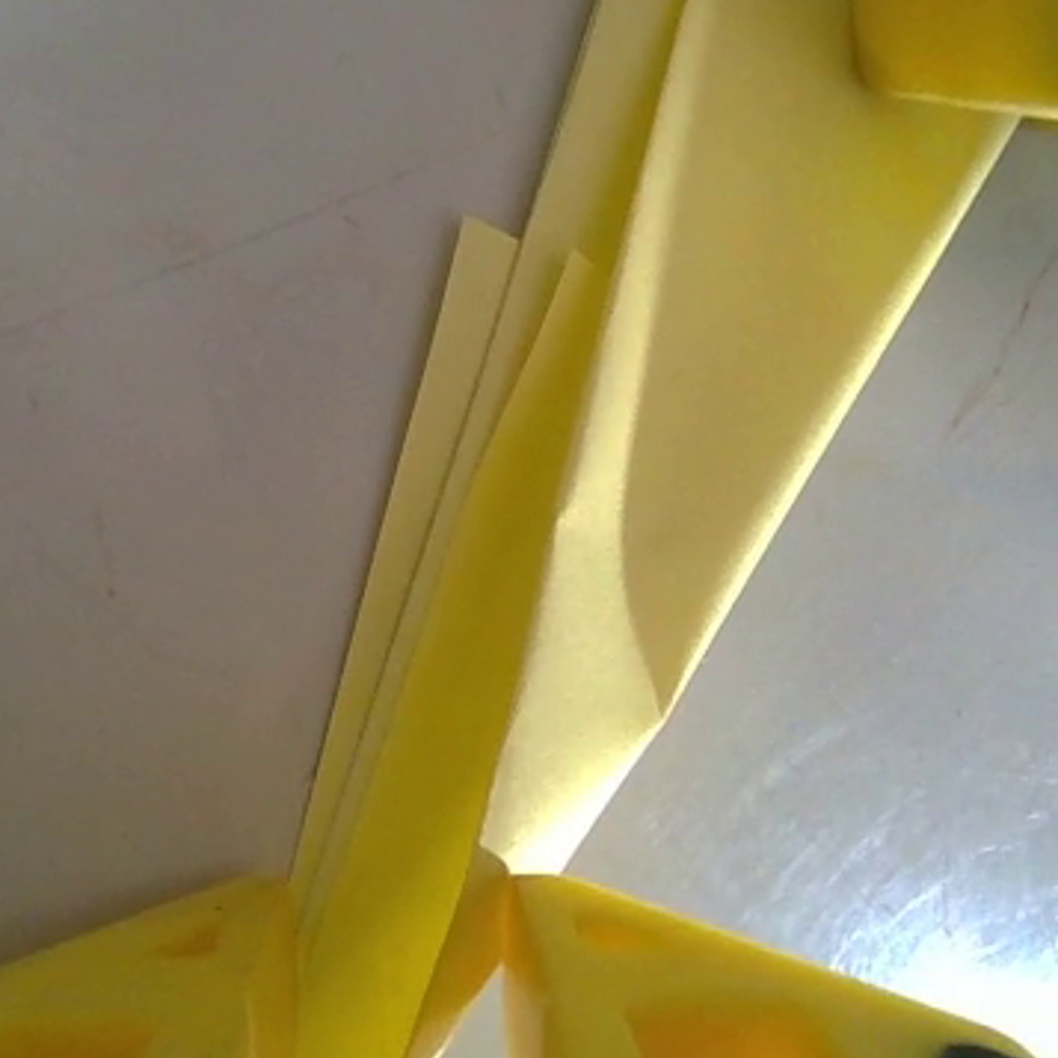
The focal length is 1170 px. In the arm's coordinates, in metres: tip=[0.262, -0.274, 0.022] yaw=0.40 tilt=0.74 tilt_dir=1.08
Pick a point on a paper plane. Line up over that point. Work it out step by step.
Paper plane: pixel (614, 534)
Going straight down, the gripper lands at: (364, 919)
Error right in the picture ≈ 0.029 m
Error up in the picture ≈ 0.031 m
Picture right, in the arm's axes = (cos(yaw), sin(yaw)) = (cos(0.40), sin(0.40)) = (0.921, 0.389)
Picture up, in the arm's axes = (-sin(yaw), cos(yaw)) = (-0.389, 0.921)
Move = error right * picture right + error up * picture up = 0.029 * (0.921, 0.389) + 0.031 * (-0.389, 0.921) = (0.015, 0.040) m
New position = tip + move = (0.262, -0.274) + (0.015, 0.040) = (0.277, -0.234) m
Distance to move = sqrt(0.015^2 + 0.040^2) = 0.043 m
Lined up before moving (within 0.02 m)? 0.043 >= 0.02, so no
